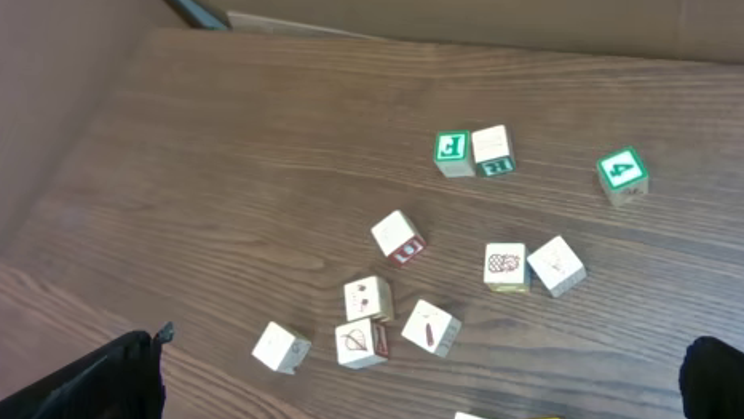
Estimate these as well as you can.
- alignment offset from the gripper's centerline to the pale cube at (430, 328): Left: 0.5 cm and down: 19.6 cm.
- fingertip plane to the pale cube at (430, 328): 23.2 cm.
